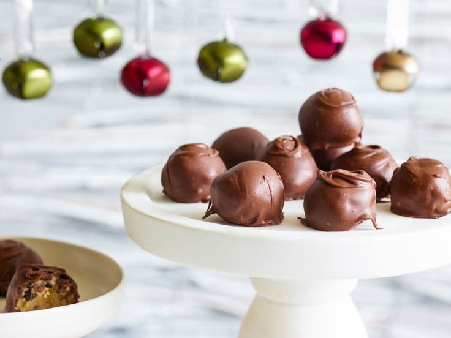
The chocolate truffle near (248,195) vs the green jingle bell near (222,61): is the first one nearer the camera?
(1) No
(2) Yes

2

Check which of the chocolate truffle with rounded peak near (340,201) and the point at (72,103) is farther from the camera.
(1) the point at (72,103)
(2) the chocolate truffle with rounded peak near (340,201)

1

How far away does the red jingle bell near (145,76) sit from the point where this was shot?
(1) 61.0 cm
(2) 30.7 cm

1

